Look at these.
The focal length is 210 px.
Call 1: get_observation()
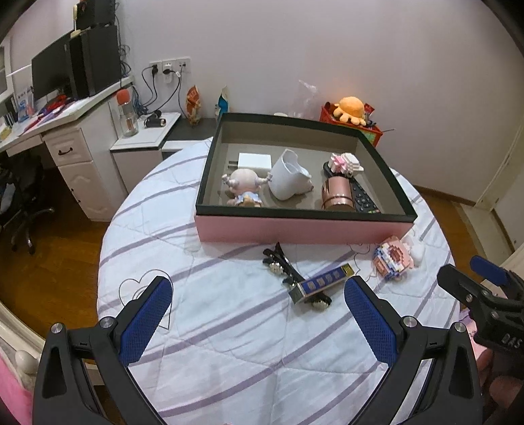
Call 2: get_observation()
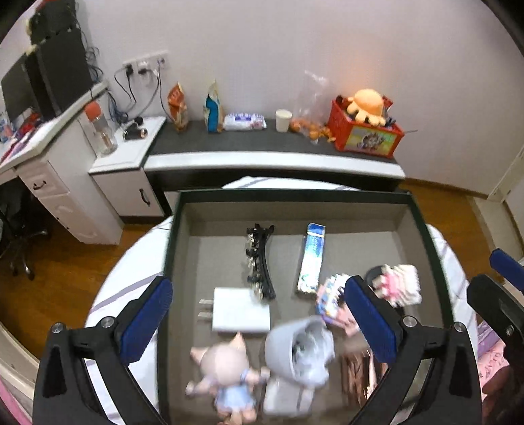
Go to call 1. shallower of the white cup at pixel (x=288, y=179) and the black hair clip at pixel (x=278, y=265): black hair clip
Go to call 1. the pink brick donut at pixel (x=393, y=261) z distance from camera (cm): 22
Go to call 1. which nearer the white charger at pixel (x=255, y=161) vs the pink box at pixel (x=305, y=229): pink box
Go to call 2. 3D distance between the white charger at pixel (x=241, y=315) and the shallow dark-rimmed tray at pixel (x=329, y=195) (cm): 15
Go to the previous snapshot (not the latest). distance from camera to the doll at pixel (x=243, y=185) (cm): 25
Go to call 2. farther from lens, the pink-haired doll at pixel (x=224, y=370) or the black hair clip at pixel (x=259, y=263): black hair clip
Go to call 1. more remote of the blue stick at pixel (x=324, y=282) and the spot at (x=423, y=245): spot at (x=423, y=245)
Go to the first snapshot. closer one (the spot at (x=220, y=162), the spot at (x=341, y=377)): spot at (x=341, y=377)
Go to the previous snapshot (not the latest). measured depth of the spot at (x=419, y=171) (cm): 143
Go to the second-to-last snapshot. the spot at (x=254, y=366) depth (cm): 15
